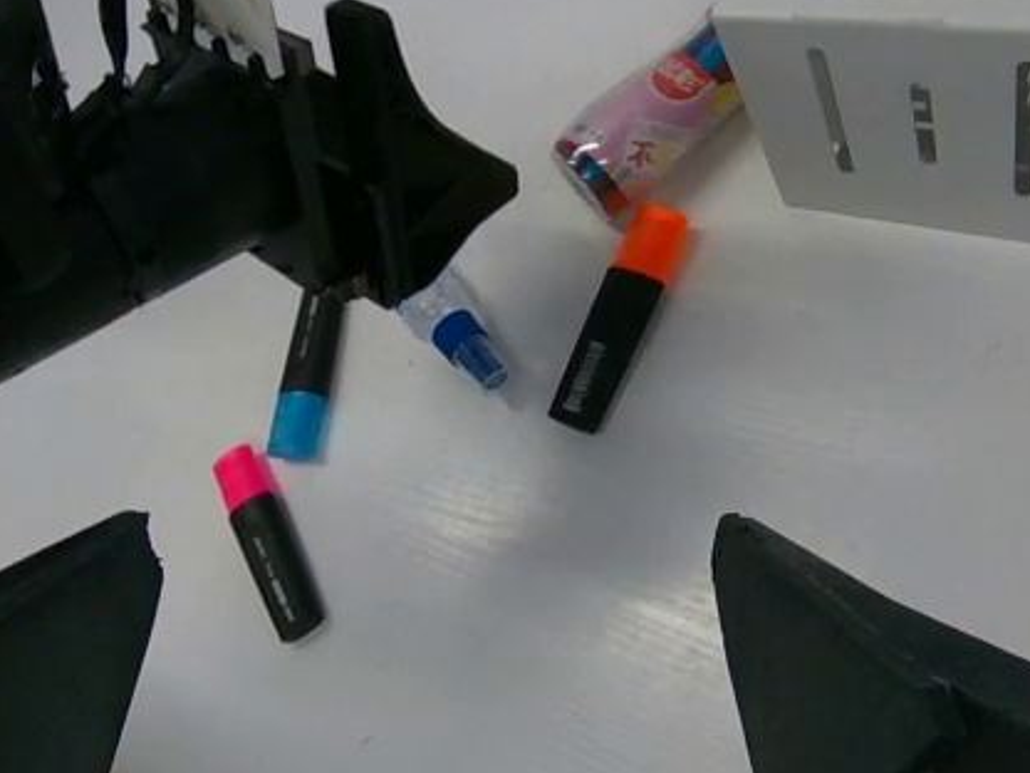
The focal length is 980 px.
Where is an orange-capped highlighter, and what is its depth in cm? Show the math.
Pixel: (654, 246)
Opposite edges: (569, 424), (670, 211)
Span in the image = √((670 − 569)² + (424 − 211)²) = 236 px
Physical span ≈ 10.3 cm
Depth = focal length × physical span ÷ span in the image = 980 × 10.3 ÷ 236 = 42.8 cm
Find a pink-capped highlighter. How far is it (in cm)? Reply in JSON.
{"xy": [258, 516], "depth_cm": 47.9}
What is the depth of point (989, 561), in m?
0.340
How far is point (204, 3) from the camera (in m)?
0.260
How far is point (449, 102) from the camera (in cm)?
53.0
